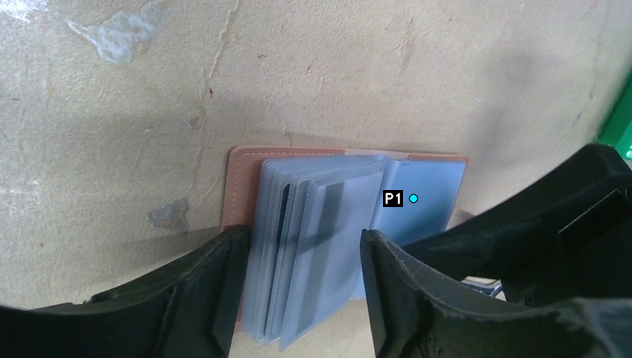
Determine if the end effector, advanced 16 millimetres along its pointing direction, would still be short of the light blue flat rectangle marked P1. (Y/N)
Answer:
Y
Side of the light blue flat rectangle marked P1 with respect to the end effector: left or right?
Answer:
right
